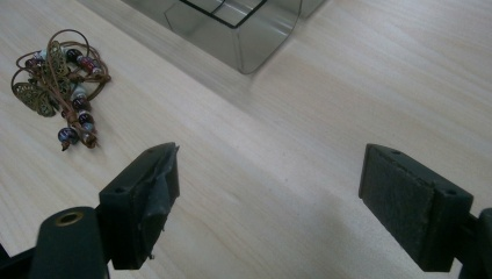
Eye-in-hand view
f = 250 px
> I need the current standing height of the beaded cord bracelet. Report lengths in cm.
1.8 cm.
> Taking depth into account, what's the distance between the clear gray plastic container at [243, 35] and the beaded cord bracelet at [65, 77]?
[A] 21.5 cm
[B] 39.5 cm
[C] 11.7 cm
[C] 11.7 cm
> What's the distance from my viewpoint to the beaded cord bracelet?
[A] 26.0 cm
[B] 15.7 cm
[B] 15.7 cm
